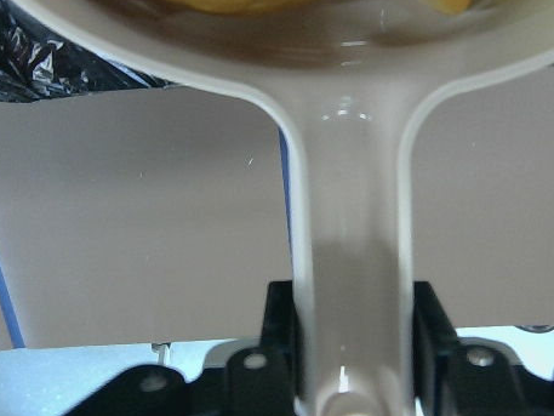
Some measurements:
* **distance from camera to point (172, 52):** 0.14 m.
* **distance from camera to point (393, 355):** 0.14 m.
* **distance from camera to point (420, 182):** 0.42 m.
* **distance from camera to point (35, 80):** 0.29 m.
